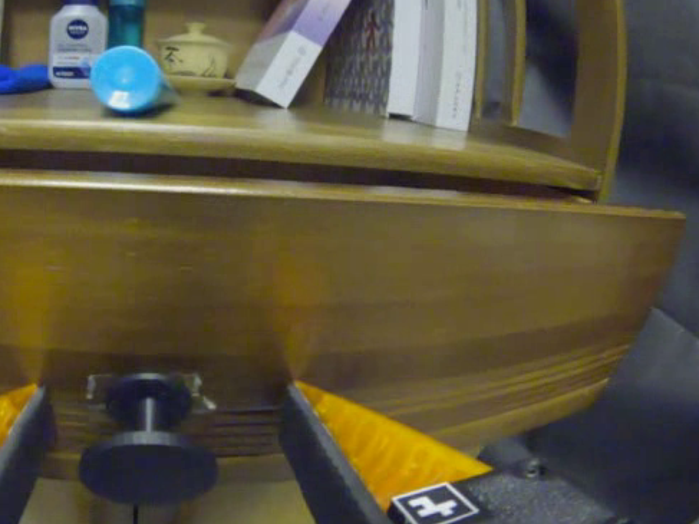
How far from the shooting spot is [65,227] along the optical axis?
0.10 metres

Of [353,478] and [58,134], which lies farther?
[58,134]

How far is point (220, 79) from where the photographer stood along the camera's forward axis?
396mm

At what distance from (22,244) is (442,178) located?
17.5 cm

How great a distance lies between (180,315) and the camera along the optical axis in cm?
12.6

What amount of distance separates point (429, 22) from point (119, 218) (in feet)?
1.22

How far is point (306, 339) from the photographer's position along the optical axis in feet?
0.48

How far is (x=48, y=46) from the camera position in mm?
370

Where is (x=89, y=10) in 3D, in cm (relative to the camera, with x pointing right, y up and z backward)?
(-23.6, 29.0, -33.9)

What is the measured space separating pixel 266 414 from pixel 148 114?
0.16m

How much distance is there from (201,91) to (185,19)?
0.13 metres

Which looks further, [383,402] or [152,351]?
[383,402]

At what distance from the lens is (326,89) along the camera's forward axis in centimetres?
51.2

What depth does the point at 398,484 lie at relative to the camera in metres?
0.10

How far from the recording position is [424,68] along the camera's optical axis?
14.95 inches

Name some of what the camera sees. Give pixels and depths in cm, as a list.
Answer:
- drawer [158,277]: 11.8 cm

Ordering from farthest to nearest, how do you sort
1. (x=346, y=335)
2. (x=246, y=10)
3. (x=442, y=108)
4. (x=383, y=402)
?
1. (x=246, y=10)
2. (x=442, y=108)
3. (x=383, y=402)
4. (x=346, y=335)

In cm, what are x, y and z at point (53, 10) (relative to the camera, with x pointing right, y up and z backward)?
(-29.7, 31.9, -35.3)
